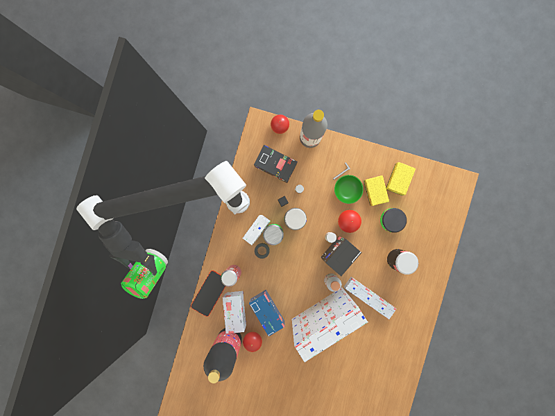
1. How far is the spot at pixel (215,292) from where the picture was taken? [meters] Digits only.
1.3
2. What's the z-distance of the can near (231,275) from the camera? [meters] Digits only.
1.2
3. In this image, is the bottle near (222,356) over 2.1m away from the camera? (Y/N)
N
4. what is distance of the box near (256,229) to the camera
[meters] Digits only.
1.2
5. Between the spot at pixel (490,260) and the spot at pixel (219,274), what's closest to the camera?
spot at pixel (219,274)
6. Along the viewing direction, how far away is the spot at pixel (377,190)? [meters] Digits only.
1.3
